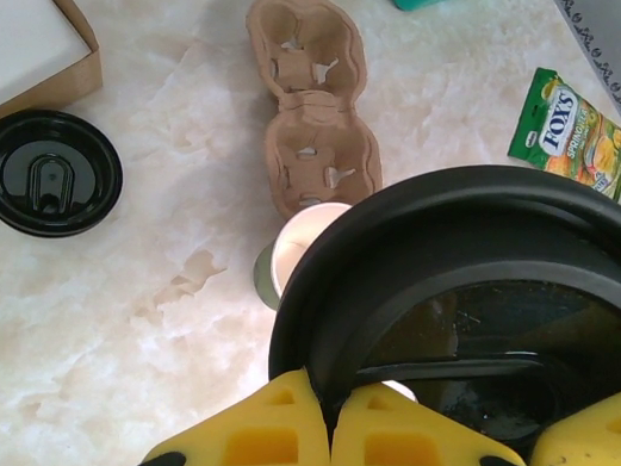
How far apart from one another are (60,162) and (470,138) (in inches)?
15.96

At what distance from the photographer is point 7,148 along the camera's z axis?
32.6cm

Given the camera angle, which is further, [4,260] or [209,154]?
[209,154]

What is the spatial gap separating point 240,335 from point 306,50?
0.900 ft

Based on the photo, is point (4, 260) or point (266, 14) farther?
point (266, 14)

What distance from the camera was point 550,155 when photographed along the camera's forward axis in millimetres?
536

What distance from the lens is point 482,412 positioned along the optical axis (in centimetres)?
9.9

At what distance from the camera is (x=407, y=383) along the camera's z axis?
3.61 inches

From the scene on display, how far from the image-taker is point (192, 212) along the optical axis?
0.397 m

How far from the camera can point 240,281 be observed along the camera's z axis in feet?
1.321

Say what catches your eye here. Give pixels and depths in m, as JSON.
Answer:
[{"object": "counter", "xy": [136, 336], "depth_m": 0.367}]

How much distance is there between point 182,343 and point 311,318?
30.8cm

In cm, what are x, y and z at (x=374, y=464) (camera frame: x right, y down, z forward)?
(1.0, 3.6, 7.1)

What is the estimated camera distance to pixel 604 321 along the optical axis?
8.7cm

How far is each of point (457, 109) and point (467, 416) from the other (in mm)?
477

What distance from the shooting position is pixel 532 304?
0.088m

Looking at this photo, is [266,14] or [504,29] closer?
[266,14]

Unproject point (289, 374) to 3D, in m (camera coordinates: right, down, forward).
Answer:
(-0.004, 0.027, 0.090)
